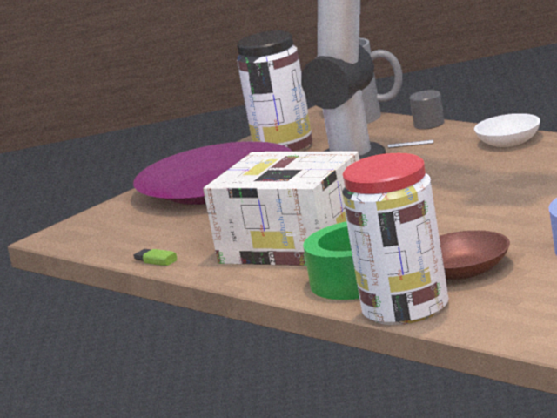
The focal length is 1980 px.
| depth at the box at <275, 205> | 2.14 metres |
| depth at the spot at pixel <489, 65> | 5.92 metres |
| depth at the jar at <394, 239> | 1.92 metres |
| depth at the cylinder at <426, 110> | 2.53 metres |
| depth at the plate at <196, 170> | 2.52 metres |
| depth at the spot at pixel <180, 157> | 2.54 metres |
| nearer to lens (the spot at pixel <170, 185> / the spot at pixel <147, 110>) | The spot at pixel <170, 185> |
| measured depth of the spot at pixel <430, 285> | 1.95 metres |
